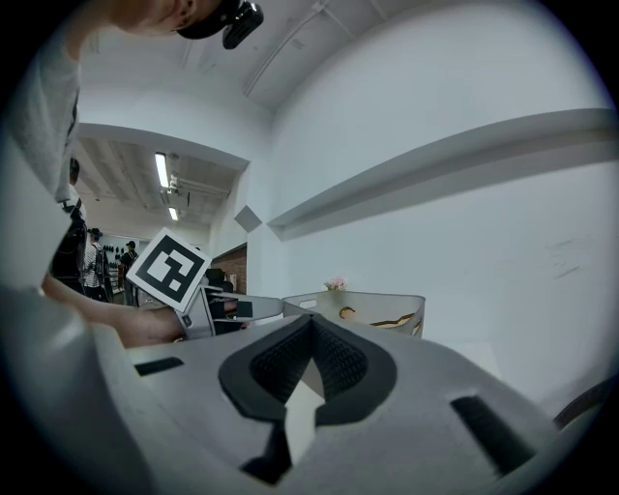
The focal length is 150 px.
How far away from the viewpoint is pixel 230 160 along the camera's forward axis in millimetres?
1216

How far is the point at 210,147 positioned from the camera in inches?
39.98

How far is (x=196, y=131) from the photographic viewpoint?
3.024ft

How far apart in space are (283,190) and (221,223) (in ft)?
9.60

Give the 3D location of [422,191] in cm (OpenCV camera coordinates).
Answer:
(47.0, -22.0, 51.0)

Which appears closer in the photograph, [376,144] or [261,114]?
[376,144]

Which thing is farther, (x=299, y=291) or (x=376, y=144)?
(x=299, y=291)

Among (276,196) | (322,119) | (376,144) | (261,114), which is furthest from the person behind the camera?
(261,114)

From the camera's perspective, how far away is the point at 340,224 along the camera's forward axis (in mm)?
823

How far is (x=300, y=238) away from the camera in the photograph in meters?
1.09

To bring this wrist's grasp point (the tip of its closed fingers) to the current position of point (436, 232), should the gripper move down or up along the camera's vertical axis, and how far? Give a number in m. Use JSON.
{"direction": "up", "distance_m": 0.098}

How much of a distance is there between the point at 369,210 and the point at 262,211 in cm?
86.8

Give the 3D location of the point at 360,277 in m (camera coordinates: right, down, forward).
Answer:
(0.249, 0.173, 0.707)

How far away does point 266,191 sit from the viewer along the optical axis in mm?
1237

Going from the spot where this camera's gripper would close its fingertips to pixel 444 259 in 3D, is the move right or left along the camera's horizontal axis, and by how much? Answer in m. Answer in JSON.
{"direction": "right", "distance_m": 0.514}

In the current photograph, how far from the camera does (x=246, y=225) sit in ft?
4.49

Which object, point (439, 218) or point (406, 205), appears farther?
point (406, 205)

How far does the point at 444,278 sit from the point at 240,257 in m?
2.45

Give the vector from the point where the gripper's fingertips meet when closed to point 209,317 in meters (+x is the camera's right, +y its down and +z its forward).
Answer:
(-0.087, 0.015, 0.004)

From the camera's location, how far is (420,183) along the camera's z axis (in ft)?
1.69

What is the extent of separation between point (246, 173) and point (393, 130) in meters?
1.32

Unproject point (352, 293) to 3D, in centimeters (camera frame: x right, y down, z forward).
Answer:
(15.3, 18.4, 51.3)

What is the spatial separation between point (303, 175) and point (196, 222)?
6391 millimetres

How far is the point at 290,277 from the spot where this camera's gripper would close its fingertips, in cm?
106.1

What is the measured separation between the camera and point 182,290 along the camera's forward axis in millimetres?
100

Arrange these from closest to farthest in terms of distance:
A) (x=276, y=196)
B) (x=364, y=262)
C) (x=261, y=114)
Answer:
(x=364, y=262) → (x=276, y=196) → (x=261, y=114)

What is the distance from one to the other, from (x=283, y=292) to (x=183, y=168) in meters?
3.63
